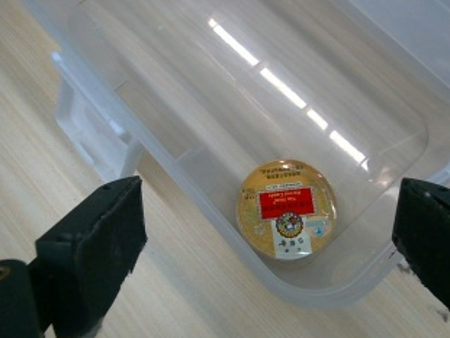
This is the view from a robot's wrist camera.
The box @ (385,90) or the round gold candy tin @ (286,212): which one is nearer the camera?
the round gold candy tin
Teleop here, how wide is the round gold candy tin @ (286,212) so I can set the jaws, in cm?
6.7 centimeters
